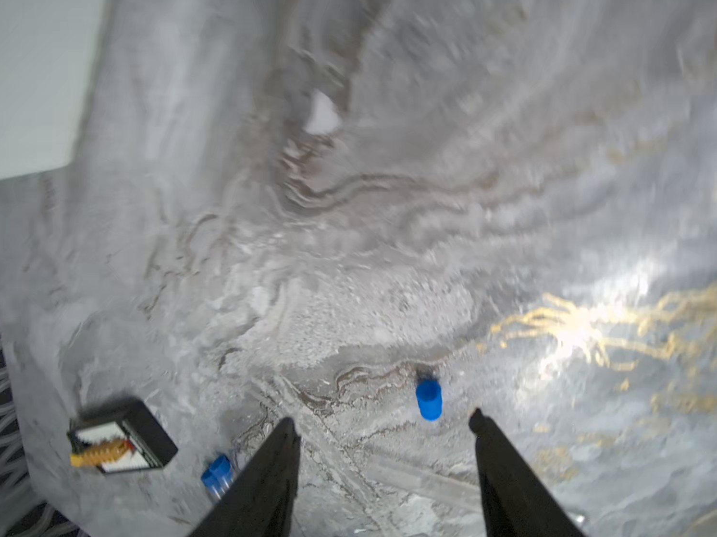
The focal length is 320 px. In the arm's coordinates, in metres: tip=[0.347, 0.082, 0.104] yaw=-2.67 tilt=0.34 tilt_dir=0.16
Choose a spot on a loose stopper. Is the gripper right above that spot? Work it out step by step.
Loose stopper: at (428, 398)
Where the gripper would land: (449, 291)
Gap right in the picture ~ -0.005 m
Gap up in the picture ~ -0.063 m
Picture right, in the arm's axes = (cos(yaw), sin(yaw)) = (cos(-2.67), sin(-2.67)) = (-0.891, -0.454)
Picture up, in the arm's axes = (-sin(yaw), cos(yaw)) = (0.454, -0.891)
Move = gap right * picture right + gap up * picture up = -0.005 * (-0.891, -0.454) + (-0.063) * (0.454, -0.891) = (-0.024, 0.058) m
New position = tip + move = (0.347, 0.082) + (-0.024, 0.058) = (0.323, 0.140) m
Distance to move = sqrt((-0.024)**2 + 0.058**2) = 0.063 m
Lined up (within 0.02 m)? 0.063 >= 0.02, so no
